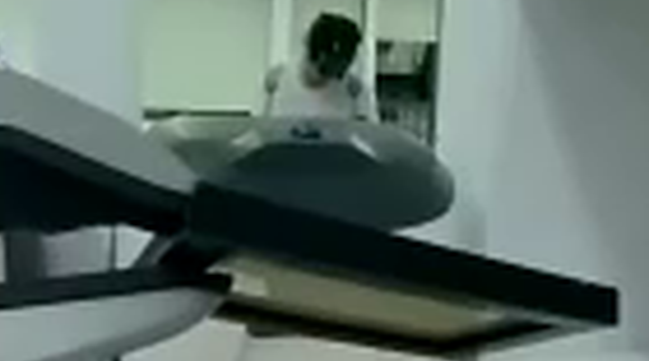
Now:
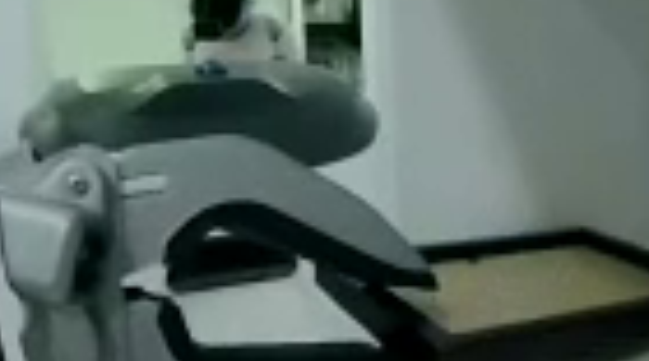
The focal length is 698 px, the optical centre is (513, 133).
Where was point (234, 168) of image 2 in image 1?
moved
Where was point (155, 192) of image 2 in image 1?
moved
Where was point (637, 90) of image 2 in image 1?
out of view
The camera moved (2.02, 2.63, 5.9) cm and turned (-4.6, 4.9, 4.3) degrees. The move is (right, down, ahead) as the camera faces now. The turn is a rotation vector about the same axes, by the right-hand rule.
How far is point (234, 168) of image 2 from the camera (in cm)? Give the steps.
Same point in image 1: it moved, so can't triangulate
Estimated depth ≈ 21.2 cm
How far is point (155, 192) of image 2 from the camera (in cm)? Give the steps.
Same point in image 1: it moved, so can't triangulate
Estimated depth ≈ 19.7 cm
